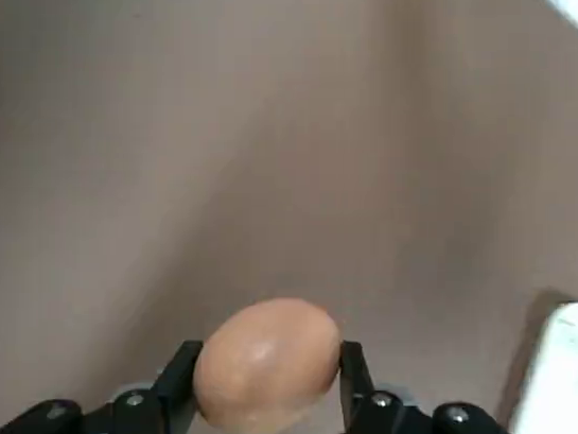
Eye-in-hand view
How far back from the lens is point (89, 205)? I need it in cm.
24.2 centimetres

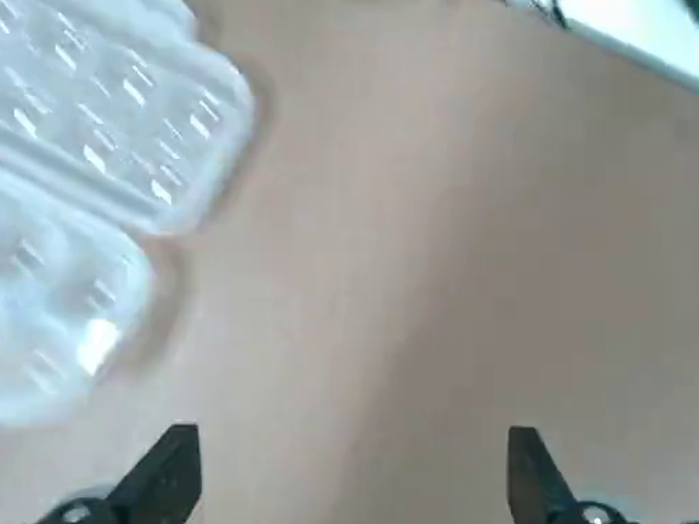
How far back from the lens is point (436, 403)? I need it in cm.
32.1 centimetres

